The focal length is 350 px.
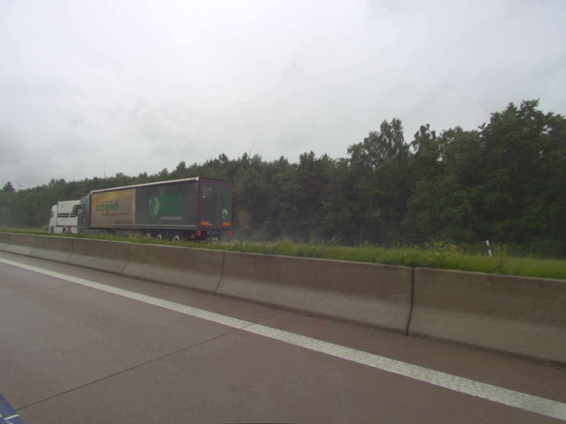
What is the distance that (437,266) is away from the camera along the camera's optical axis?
4.49m

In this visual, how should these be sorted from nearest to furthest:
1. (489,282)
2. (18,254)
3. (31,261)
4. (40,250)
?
(489,282)
(31,261)
(40,250)
(18,254)

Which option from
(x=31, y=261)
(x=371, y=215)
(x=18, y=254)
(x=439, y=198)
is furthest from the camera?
(x=371, y=215)

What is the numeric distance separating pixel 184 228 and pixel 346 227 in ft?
112

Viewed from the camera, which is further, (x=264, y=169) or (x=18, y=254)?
(x=264, y=169)

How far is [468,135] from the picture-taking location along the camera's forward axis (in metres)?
48.4

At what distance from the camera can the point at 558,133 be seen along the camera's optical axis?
36843 mm

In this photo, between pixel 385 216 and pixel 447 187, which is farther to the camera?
pixel 385 216

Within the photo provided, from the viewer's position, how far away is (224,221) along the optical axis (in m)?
18.2

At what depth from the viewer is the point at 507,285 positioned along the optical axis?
3945 mm

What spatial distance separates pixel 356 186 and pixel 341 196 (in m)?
2.96

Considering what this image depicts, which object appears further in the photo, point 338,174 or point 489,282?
point 338,174

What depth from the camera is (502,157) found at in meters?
39.3

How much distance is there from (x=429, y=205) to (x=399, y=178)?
29.5 ft

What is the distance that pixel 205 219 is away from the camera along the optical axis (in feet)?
59.6

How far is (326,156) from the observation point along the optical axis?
65197 millimetres

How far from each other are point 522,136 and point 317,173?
27.4 metres

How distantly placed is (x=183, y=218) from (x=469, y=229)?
112 feet

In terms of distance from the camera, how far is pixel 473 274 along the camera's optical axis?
13.8 feet

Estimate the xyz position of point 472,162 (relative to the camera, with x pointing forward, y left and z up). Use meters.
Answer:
(45.04, -23.37, 6.01)

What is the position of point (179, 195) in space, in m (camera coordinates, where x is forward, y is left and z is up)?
(20.26, 6.02, 0.95)

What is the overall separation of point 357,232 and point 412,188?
1270 cm

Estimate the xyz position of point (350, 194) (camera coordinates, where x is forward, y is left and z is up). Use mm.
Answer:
(55322, -10386, 2635)
